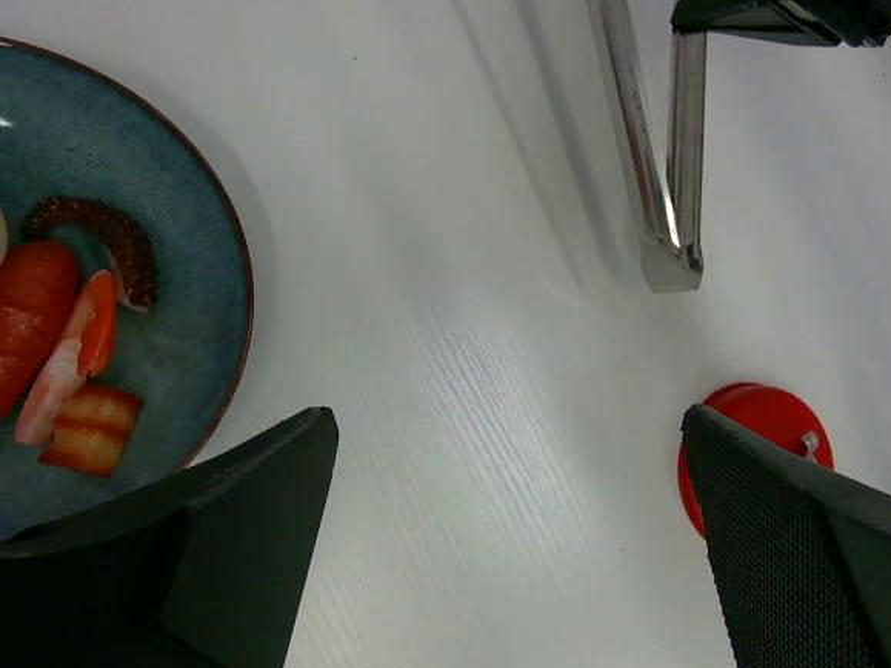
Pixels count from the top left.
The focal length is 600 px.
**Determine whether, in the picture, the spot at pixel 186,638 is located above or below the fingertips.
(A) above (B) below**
(B)

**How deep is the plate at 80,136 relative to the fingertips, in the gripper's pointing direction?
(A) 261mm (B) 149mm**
(B)

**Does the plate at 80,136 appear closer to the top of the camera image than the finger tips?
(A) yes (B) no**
(A)

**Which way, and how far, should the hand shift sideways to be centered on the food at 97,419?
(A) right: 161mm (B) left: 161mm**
(B)

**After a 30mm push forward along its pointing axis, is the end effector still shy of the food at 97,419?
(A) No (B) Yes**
(B)

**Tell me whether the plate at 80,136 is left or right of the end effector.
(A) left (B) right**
(A)

